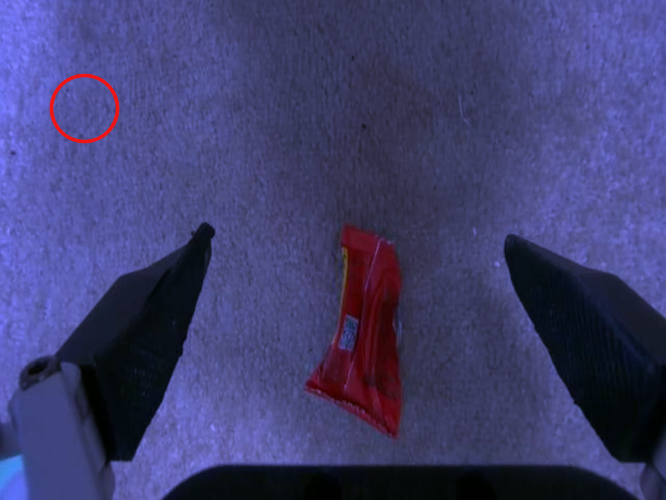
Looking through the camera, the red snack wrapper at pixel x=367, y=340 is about 178 millimetres away.
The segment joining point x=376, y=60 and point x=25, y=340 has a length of 246 millimetres.
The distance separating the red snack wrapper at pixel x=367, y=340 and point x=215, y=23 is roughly 165 millimetres.
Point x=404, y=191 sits 191 millimetres from the camera.
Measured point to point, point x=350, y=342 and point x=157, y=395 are 104 millimetres apart.
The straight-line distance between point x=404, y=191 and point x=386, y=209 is 13 millimetres.
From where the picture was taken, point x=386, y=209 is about 191 millimetres away.
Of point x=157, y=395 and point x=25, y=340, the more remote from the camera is point x=25, y=340.
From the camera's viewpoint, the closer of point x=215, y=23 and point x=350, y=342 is point x=350, y=342.
